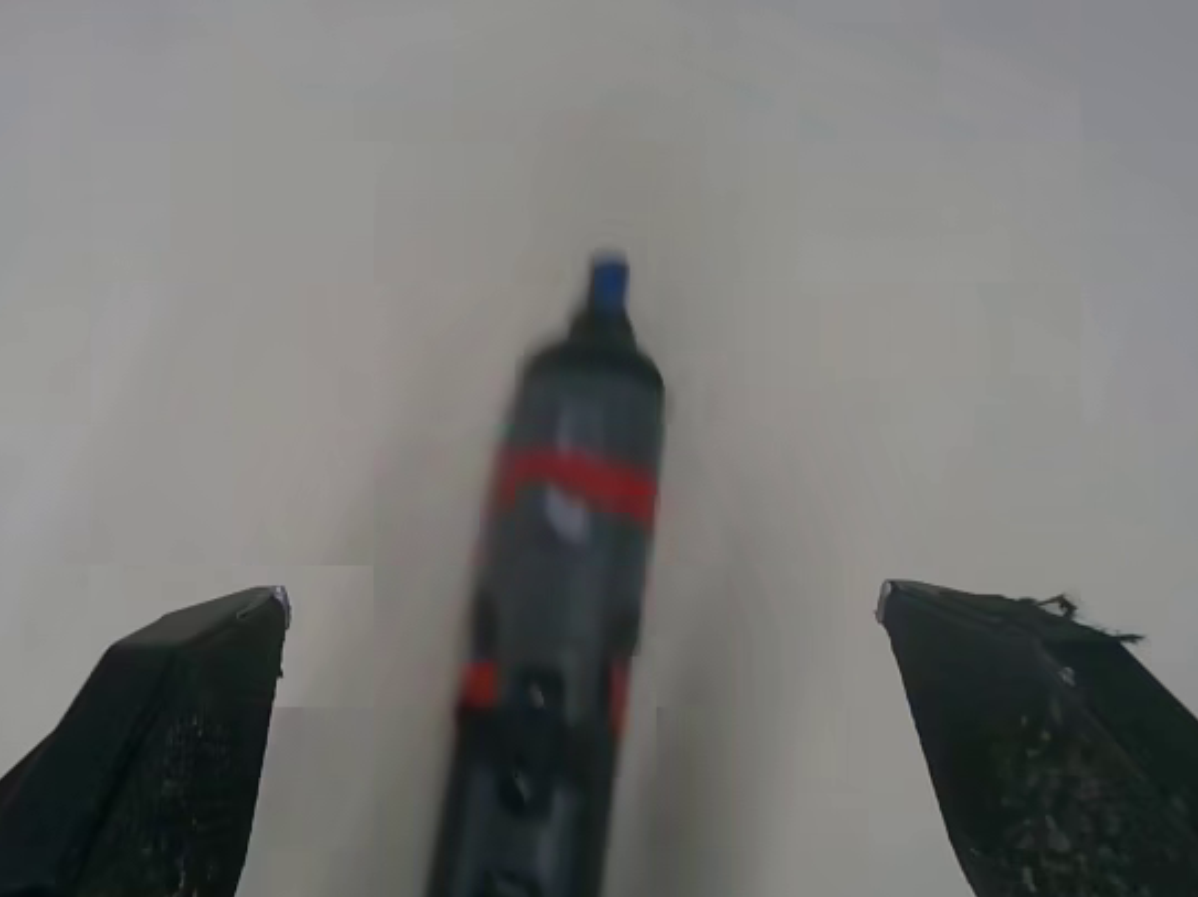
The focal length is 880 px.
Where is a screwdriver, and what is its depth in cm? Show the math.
Location: (549, 663)
Opposite edges: (466, 651), (628, 674)
Size in the image = √((628 − 466)² + (674 − 651)²) = 164 px
True size ≈ 3.0 cm
Depth = focal length × true size / size in the image = 880 × 3.0 / 164 = 16.1 cm
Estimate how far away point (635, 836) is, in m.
0.169
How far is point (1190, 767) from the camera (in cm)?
6.1
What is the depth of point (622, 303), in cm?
18.9
